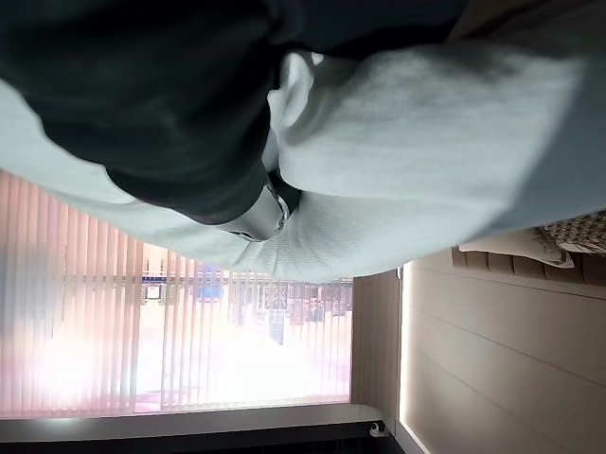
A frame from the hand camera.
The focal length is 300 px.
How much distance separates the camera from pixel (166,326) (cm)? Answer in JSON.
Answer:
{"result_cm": 182.9}
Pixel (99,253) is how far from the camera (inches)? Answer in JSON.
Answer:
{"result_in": 68.7}
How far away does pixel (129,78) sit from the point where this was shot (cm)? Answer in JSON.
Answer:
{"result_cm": 6.0}
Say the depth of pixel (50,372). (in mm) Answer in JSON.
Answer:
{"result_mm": 1661}
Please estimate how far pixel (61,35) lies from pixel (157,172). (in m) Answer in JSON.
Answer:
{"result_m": 0.034}
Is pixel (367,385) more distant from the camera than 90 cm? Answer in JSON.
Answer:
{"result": true}
